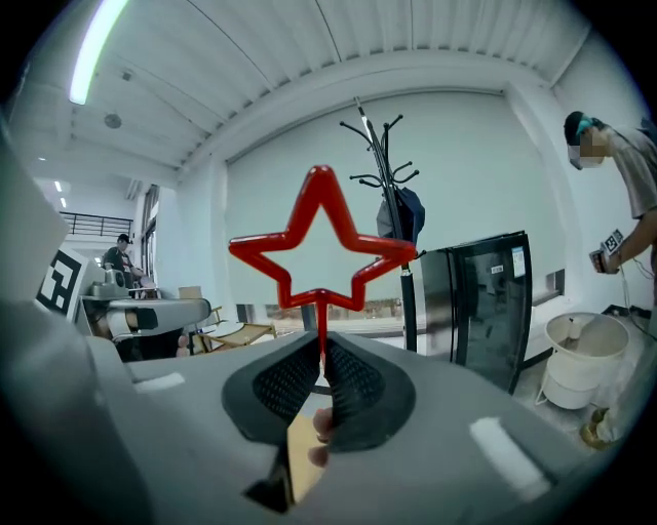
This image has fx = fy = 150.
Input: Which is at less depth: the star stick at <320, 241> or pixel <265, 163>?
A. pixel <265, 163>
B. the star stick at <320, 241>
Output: B.
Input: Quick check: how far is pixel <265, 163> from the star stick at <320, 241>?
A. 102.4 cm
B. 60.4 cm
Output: A.
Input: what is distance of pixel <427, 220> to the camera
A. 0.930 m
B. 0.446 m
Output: A.
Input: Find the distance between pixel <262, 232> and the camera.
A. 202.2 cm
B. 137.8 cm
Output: B.
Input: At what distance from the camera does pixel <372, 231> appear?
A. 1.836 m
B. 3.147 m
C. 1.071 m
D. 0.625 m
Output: C.
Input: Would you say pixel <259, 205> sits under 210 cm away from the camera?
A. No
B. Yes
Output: B.
